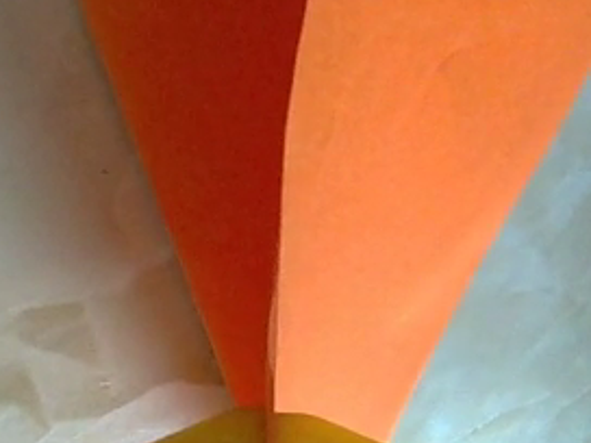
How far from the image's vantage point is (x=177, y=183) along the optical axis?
105 millimetres

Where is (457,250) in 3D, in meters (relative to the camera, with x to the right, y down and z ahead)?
(0.029, 0.005, 0.157)

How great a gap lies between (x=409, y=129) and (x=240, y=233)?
36 mm

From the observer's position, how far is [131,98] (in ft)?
0.319

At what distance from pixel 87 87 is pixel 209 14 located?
0.016 meters

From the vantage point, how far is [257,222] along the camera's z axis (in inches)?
4.28

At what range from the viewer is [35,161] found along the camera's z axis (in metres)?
0.096

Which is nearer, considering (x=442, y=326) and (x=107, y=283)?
(x=107, y=283)

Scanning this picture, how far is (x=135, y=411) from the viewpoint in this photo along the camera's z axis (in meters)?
0.127

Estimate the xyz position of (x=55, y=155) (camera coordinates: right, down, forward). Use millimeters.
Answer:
(-28, -8, 97)

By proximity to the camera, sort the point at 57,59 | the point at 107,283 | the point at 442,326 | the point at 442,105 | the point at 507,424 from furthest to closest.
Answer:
the point at 507,424, the point at 442,326, the point at 442,105, the point at 107,283, the point at 57,59

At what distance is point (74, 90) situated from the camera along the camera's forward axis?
9.4 centimetres

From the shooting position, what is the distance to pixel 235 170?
0.104 metres

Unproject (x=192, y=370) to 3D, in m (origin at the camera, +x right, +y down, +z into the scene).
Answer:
(-0.016, 0.022, 0.131)

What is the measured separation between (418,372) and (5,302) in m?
0.092

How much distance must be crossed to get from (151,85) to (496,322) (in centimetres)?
11.1

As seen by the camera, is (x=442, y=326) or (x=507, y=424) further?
(x=507, y=424)

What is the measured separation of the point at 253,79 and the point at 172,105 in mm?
10

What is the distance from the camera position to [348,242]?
0.135m

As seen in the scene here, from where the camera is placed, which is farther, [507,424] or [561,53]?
[507,424]

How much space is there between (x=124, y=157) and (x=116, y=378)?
3.5 cm

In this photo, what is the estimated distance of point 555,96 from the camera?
152 millimetres

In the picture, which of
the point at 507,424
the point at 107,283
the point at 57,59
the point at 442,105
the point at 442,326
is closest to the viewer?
the point at 57,59
